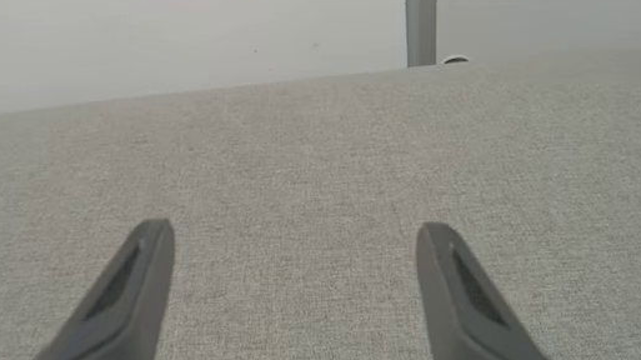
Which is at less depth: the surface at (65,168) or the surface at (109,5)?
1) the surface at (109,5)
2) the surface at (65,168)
2
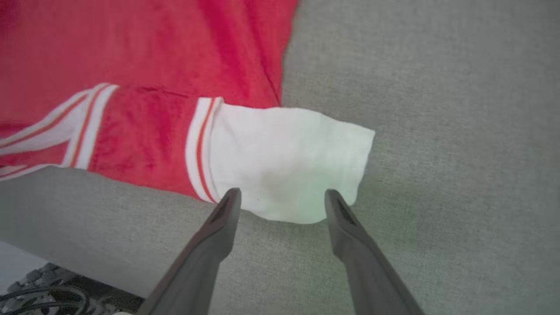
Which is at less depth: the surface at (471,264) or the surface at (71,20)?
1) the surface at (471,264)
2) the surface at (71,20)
1
